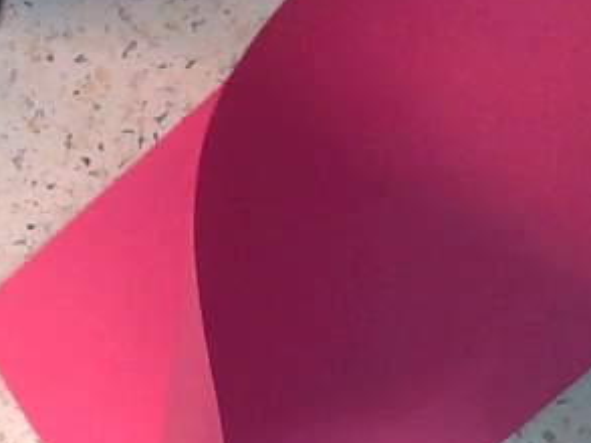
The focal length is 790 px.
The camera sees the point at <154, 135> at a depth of 186 mm.
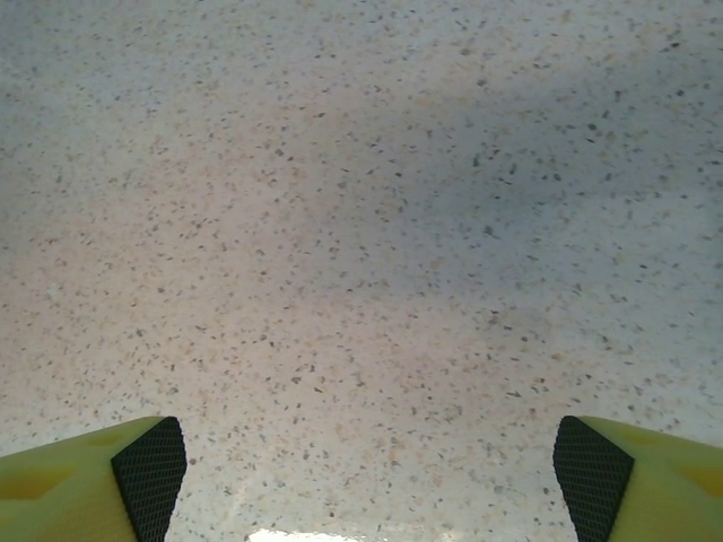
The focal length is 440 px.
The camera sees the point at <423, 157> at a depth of 202 mm.
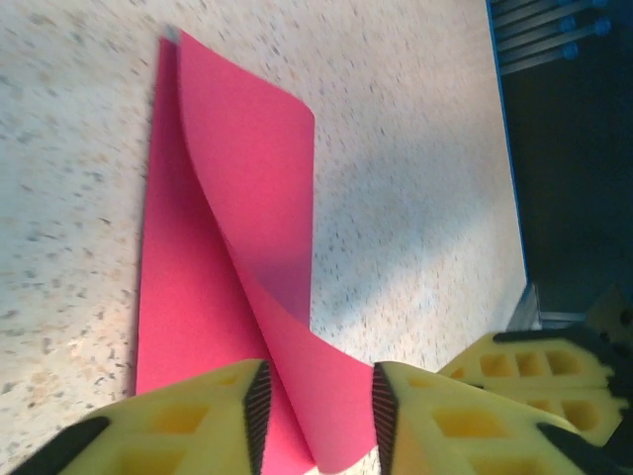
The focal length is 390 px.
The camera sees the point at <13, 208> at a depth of 113 mm.
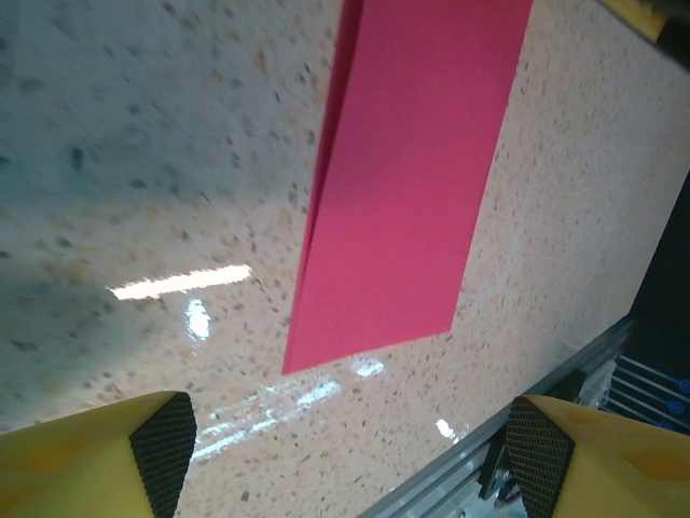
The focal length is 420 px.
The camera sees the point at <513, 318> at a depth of 281 mm.
